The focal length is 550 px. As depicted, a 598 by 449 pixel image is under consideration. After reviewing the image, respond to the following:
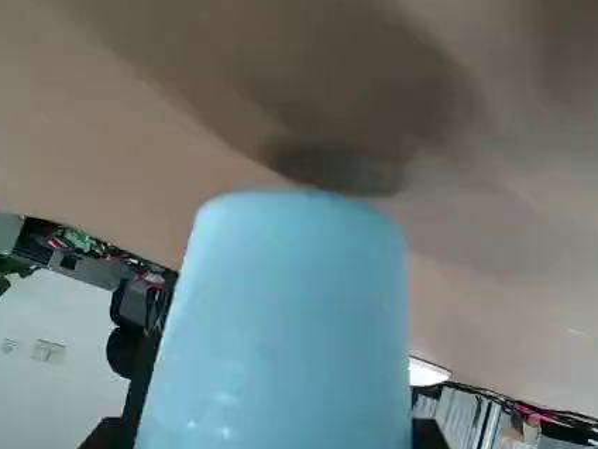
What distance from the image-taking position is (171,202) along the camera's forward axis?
270 millimetres

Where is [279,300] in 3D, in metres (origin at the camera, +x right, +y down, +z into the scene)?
(-0.004, 0.017, 0.119)

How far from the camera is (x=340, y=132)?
129 millimetres

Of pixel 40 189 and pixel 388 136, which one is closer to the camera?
pixel 388 136

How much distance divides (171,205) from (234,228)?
15.6 cm

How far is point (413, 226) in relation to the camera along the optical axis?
18.0cm

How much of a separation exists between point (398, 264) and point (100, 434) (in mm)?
83

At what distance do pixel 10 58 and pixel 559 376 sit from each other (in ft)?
1.461

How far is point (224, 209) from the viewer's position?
0.443 ft

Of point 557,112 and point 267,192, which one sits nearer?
point 557,112

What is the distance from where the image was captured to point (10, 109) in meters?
0.203

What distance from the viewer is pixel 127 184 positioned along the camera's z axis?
0.262 metres

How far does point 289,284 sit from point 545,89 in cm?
6.3

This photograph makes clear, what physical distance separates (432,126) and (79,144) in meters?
0.158

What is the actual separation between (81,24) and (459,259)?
0.464ft

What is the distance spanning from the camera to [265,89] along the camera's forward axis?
0.396ft

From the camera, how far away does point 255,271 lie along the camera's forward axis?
123 mm

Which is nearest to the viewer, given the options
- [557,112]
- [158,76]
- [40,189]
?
[557,112]

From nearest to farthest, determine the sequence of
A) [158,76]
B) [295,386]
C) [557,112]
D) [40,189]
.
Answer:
1. [557,112]
2. [295,386]
3. [158,76]
4. [40,189]

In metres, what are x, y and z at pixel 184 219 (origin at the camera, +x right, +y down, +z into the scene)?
(-0.064, -0.002, 0.309)

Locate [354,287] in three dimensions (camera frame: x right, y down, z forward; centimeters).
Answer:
(1.3, 1.4, 12.3)

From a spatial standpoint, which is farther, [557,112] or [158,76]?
[158,76]

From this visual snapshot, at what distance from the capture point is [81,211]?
41.7 cm
